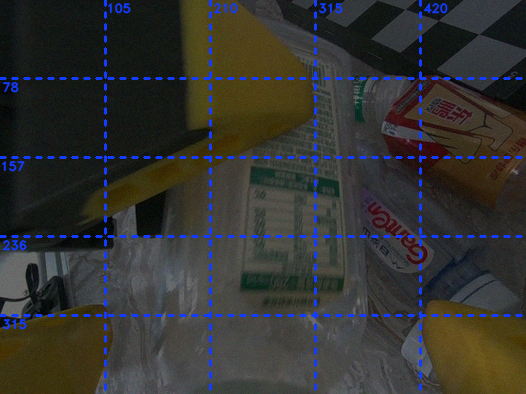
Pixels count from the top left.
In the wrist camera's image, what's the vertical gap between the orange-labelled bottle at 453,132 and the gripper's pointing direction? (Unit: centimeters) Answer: up by 2.4 cm
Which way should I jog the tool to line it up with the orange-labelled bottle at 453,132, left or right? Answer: right
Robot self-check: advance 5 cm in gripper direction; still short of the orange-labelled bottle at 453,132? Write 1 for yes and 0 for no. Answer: 1
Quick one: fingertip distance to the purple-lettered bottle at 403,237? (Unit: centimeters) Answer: ~12.1 cm
